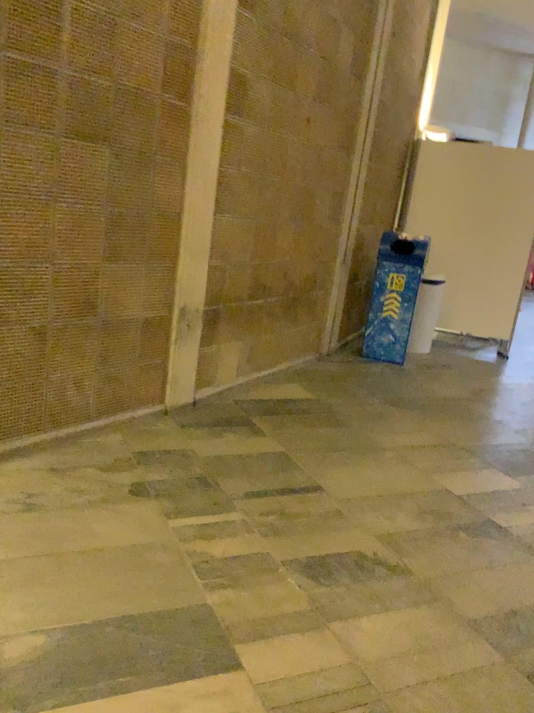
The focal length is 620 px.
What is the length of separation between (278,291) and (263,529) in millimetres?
2152

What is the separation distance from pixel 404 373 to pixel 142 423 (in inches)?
97.0

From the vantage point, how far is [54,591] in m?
1.83

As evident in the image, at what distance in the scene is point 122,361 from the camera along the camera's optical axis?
3062 millimetres

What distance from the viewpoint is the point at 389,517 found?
2.57 meters

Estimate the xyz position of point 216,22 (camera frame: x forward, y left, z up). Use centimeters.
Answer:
(293, 24, 157)

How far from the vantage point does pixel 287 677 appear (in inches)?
64.4

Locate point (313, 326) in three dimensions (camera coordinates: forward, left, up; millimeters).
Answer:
(4816, -359, 231)

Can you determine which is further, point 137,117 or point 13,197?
point 137,117

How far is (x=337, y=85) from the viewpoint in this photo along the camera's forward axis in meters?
4.22

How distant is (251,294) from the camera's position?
12.8 feet

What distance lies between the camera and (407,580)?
7.06 ft

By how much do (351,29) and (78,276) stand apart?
2.79m

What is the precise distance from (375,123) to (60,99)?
125 inches

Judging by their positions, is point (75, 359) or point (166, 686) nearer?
point (166, 686)

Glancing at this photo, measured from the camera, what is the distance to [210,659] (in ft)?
5.45

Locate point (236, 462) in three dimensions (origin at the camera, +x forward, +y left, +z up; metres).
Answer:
(2.90, 0.14, -0.49)

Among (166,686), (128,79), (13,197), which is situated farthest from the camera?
(128,79)

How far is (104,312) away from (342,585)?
1616 mm

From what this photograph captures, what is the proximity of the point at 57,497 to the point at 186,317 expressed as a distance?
126 centimetres

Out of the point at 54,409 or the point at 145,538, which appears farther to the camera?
the point at 54,409

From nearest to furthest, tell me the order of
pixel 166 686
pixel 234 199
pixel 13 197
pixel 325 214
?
pixel 166 686 → pixel 13 197 → pixel 234 199 → pixel 325 214

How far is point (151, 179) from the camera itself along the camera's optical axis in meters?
2.90
